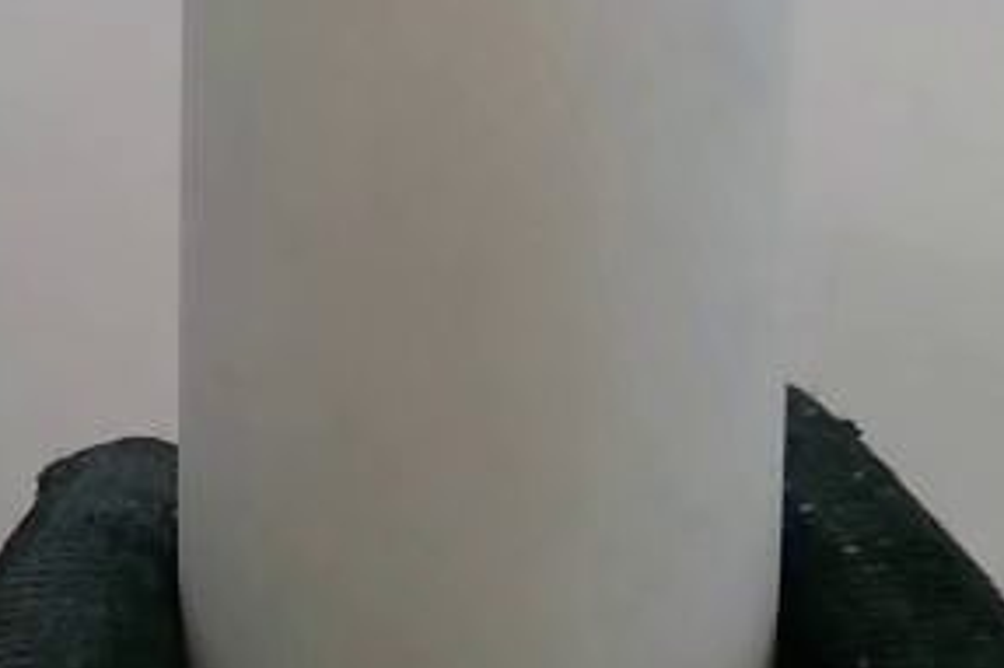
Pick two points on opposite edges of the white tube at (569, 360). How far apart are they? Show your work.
Actual size ~ 2.8 cm
Endpoints: (187, 356), (778, 363)
Size in the image = sqrt((778 - 187)**2 + (363 - 356)**2) = 591 px
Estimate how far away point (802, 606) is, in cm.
6.9
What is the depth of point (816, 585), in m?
0.069
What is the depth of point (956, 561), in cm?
6.8
